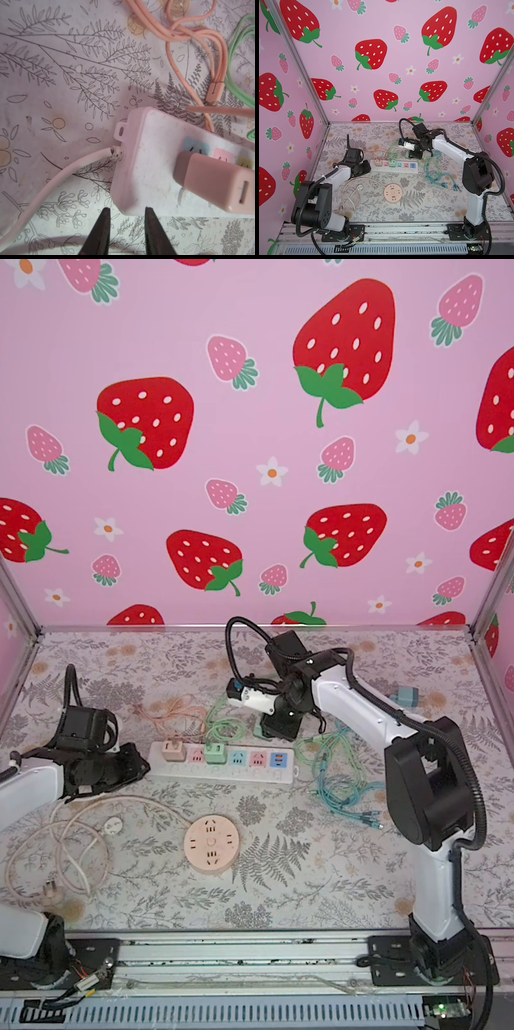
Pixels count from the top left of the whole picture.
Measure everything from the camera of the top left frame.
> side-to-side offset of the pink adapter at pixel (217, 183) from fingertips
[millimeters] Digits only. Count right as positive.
55
